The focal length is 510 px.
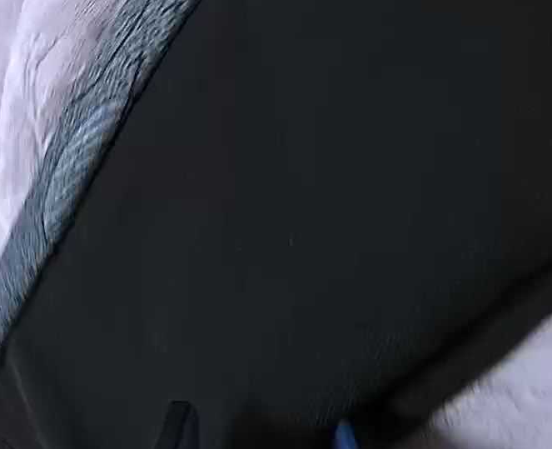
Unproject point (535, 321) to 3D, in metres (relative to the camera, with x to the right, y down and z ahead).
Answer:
(0.055, 0.019, 0.096)

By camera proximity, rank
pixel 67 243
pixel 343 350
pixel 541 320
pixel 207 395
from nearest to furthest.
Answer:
pixel 541 320, pixel 343 350, pixel 207 395, pixel 67 243

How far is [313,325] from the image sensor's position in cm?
12.4

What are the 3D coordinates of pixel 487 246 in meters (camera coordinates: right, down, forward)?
(0.044, 0.004, 0.100)

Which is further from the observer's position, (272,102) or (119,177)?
(119,177)

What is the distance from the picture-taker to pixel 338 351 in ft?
0.39

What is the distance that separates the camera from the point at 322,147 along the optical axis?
124mm

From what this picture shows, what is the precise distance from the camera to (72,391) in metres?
0.20

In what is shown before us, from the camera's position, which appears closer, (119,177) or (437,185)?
(437,185)

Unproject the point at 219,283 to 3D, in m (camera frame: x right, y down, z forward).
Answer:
(-0.016, 0.017, 0.145)

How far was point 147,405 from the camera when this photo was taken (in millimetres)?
169

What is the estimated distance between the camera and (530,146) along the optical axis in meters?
0.09

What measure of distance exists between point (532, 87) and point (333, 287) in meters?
0.07

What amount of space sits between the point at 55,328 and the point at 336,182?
5.81 inches

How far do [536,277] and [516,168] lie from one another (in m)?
0.02

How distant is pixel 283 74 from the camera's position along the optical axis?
13.2 centimetres

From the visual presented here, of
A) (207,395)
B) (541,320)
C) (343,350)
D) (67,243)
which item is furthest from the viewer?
(67,243)

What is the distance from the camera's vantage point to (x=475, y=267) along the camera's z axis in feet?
0.33

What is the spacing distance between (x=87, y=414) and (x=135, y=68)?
0.459 feet

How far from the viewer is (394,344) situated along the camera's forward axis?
0.11m

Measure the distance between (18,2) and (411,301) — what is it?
0.876 feet

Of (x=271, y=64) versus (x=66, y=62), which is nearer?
(x=271, y=64)
